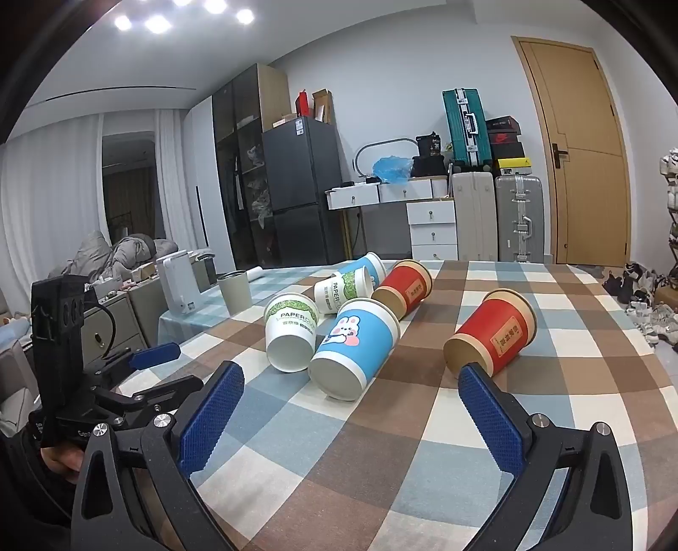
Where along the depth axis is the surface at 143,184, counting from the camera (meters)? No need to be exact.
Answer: Roughly 2.96 meters.
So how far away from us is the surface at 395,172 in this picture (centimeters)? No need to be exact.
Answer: It's about 178 centimeters away.
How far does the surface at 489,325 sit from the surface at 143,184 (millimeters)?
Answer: It comes to 4822 millimeters.
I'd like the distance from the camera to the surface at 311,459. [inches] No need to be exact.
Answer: Its depth is about 7 inches.
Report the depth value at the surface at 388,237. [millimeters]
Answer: 2337 millimeters from the camera.
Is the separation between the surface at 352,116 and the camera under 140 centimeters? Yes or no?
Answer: no
